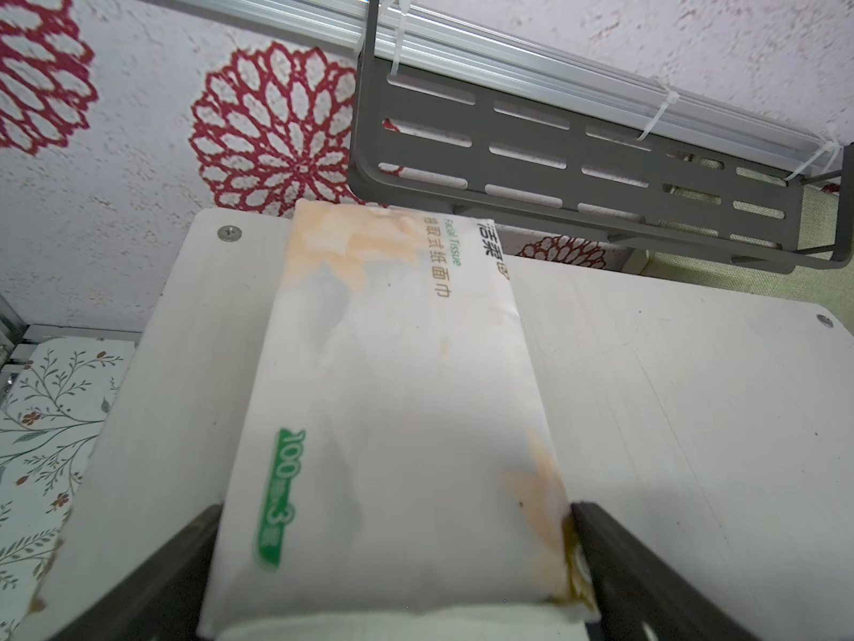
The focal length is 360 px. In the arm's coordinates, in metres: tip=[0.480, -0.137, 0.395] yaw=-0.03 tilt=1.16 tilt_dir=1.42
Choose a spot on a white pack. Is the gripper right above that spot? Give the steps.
White pack: at (394, 361)
Going straight down, the gripper lands at: (411, 522)
Offset right in the image ≈ -0.010 m
Offset up in the image ≈ 0.033 m
Image right, in the arm's axes = (cos(yaw), sin(yaw)) = (cos(-0.03), sin(-0.03)) = (1.000, -0.030)
Image up, in the arm's axes = (-sin(yaw), cos(yaw)) = (0.030, 1.000)
Move = offset right * image right + offset up * image up = -0.010 * (1.000, -0.030) + 0.033 * (0.030, 1.000) = (-0.009, 0.033) m
New position = tip + move = (0.480, -0.137) + (-0.009, 0.033) = (0.471, -0.104) m
Length of the move = sqrt((-0.009)^2 + 0.033^2) = 0.034 m
Lined up (within 0.02 m)? 0.034 >= 0.02, so no
